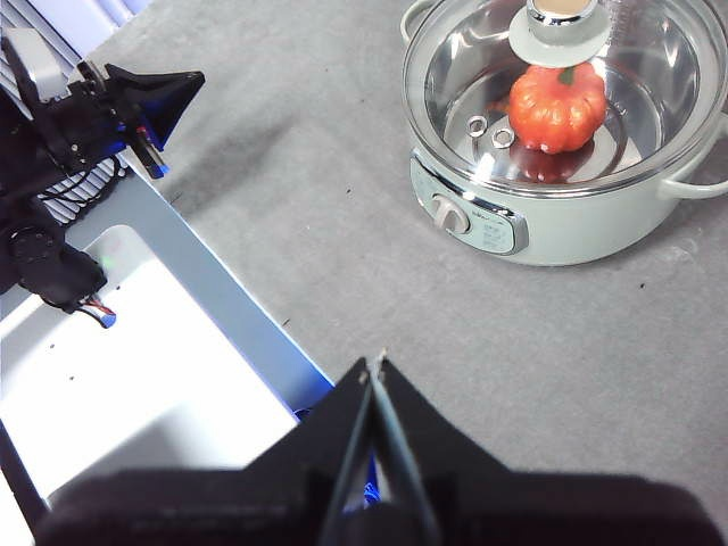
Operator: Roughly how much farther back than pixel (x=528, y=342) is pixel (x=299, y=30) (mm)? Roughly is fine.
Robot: 223 millimetres
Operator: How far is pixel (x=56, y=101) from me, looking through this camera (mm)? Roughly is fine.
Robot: 430 millimetres
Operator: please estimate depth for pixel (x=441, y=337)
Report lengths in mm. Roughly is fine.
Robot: 471 millimetres
